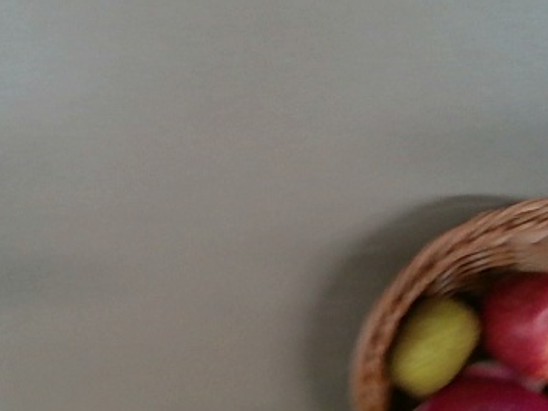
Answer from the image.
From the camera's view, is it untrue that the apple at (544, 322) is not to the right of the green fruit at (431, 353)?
Yes.
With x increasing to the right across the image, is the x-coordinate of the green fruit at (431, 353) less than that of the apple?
Yes.
